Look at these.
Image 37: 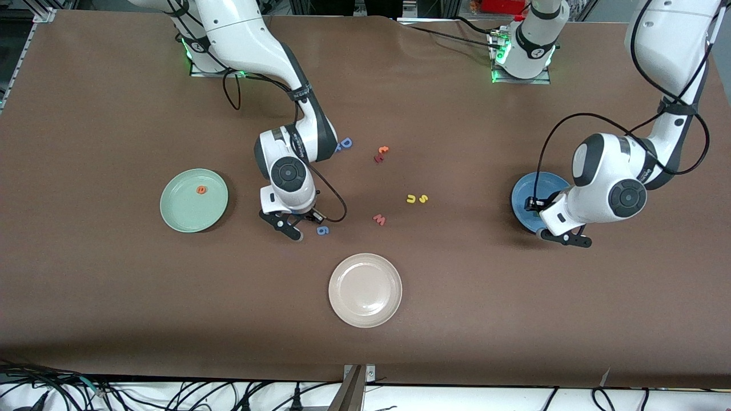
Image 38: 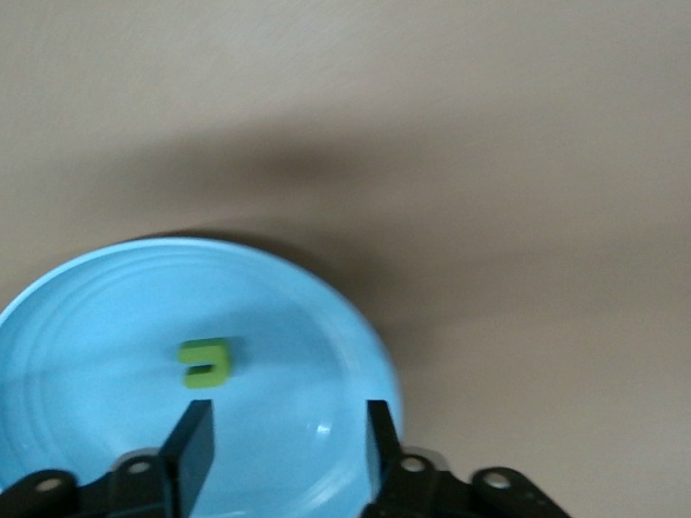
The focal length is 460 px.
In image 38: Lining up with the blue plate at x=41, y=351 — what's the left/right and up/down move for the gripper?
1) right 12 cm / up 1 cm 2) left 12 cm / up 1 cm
2)
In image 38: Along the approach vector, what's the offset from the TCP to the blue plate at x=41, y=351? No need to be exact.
5 cm
